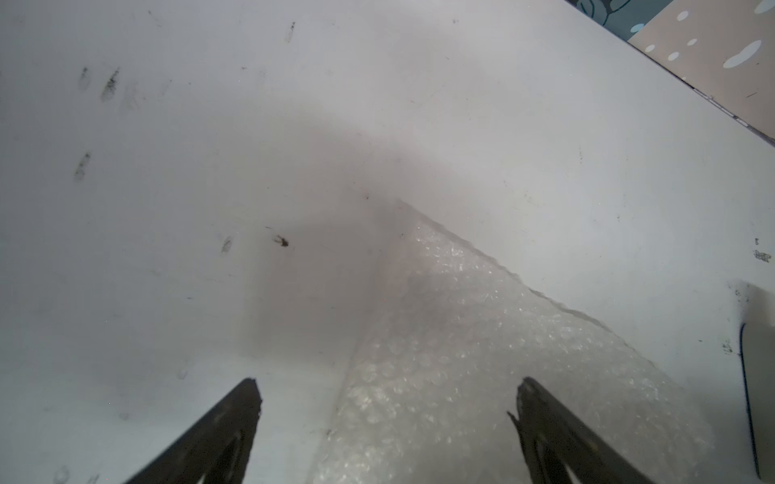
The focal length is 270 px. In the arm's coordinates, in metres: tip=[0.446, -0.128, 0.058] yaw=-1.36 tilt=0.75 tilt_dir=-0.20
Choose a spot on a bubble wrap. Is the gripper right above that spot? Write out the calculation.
Bubble wrap: at (464, 331)
Where the gripper would land: (356, 363)
Error right in the image: about 0.062 m
Error up in the image: about 0.012 m
Image right, in the arm's axes = (cos(yaw), sin(yaw)) = (cos(-1.36), sin(-1.36)) = (0.209, -0.978)
Image up, in the arm's axes = (-sin(yaw), cos(yaw)) = (0.978, 0.209)
Move = error right * image right + error up * image up = 0.062 * (0.209, -0.978) + 0.012 * (0.978, 0.209) = (0.025, -0.058) m
New position = tip + move = (0.446, -0.128) + (0.025, -0.058) = (0.471, -0.186) m
Distance to move = sqrt(0.025^2 + (-0.058)^2) = 0.063 m
Lined up (within 0.02 m)? 0.063 >= 0.02, so no
